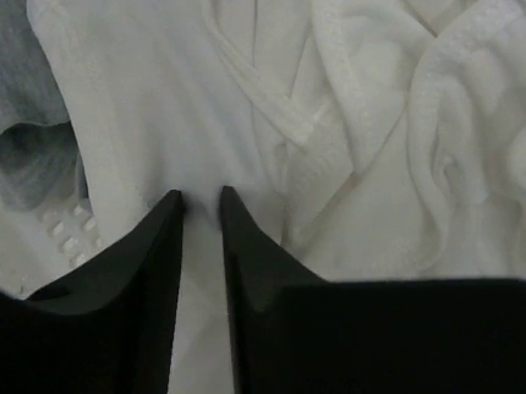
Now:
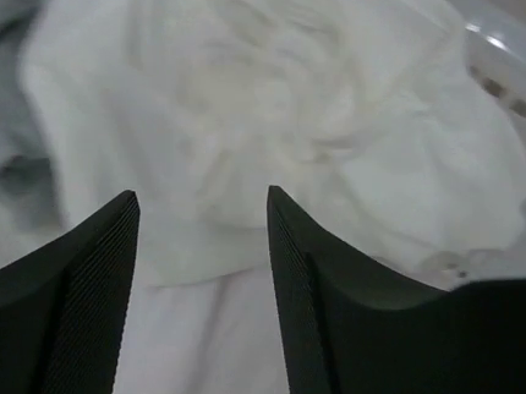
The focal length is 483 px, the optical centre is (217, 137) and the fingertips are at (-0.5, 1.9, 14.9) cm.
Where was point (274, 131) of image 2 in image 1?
[428, 152]
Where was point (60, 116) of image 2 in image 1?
[85, 79]
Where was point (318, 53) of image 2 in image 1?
out of view
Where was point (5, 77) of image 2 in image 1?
[2, 9]
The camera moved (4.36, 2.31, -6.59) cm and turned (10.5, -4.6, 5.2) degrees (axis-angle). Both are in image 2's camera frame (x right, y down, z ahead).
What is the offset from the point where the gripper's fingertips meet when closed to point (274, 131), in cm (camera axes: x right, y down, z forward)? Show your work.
In image 1: (428, 152)
Lens distortion: small
Corrected for the turn = (428, 152) rotated by (-10.5, 4.6, -5.2) degrees = (485, 222)
Parallax in x = 485 - 274 = 211 px
Pixels from centre = 485 - 217 = 268 px
Depth = (focal length · move right - pixels from centre · move ahead) / parallax = (483 · 4.36 - 268 · (-6.59)) / 211 = (2105.88 - (-1766.12)) / 211 = 3872 / 211 = 18.4 cm
Right of the camera = (x - centre x) · depth / focal length = (274 - 217) · 18.4 / 483 = 2.2 cm
Down from the camera = (y - centre y) · depth / focal length = (131 - 137) · 18.4 / 483 = -0.2 cm
Offset = (right, down, depth) - fingertips = (2.2, -0.2, 18.4) - (-0.5, 1.9, 14.9) = (2.7, -2.1, 3.5) cm
If I closed now, would that point be between the fingertips? no
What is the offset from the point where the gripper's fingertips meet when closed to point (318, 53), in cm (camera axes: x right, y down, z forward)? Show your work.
In image 1: out of view, so can't triangulate
Estimated depth ≈ 16.8 cm
Right of the camera = (x - centre x) · depth / focal length = (318 - 217) · 16.8 / 483 = 3.5 cm
Down from the camera = (y - centre y) · depth / focal length = (53 - 137) · 16.8 / 483 = -2.9 cm
Offset = (right, down, depth) - fingertips = (3.5, -2.9, 16.8) - (-0.5, 1.9, 14.9) = (4.0, -4.8, 1.9) cm
If I closed now, would that point be between the fingertips? no
